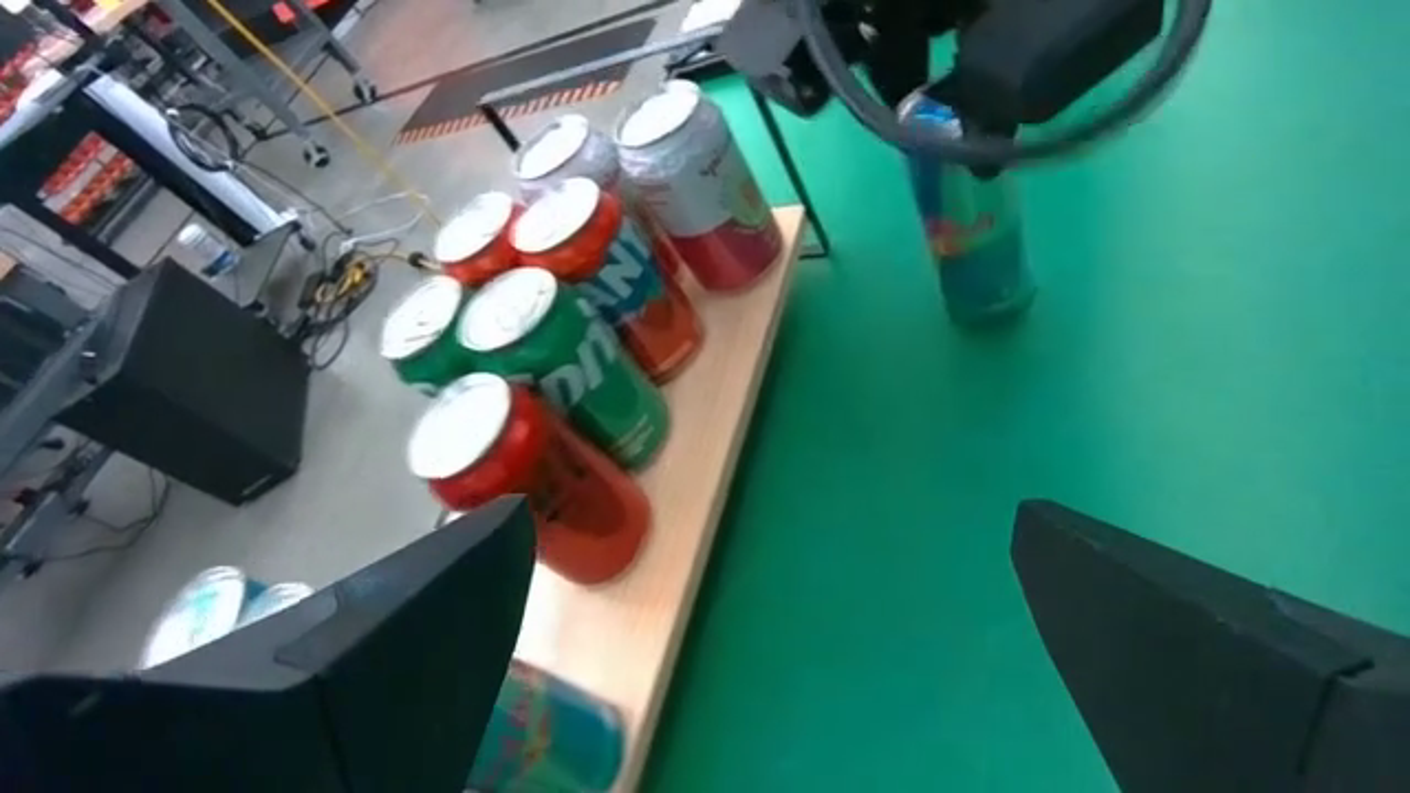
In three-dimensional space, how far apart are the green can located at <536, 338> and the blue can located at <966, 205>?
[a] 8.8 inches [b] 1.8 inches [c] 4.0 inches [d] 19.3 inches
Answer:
a
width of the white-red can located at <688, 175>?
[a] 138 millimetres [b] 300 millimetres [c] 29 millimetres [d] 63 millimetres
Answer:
d
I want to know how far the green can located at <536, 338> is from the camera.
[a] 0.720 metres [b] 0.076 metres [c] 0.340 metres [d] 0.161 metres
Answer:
c
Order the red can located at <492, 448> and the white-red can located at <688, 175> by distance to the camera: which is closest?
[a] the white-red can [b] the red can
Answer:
b
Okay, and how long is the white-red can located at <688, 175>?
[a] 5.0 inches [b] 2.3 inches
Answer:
a
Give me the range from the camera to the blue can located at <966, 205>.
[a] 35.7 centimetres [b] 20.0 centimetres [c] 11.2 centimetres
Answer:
a
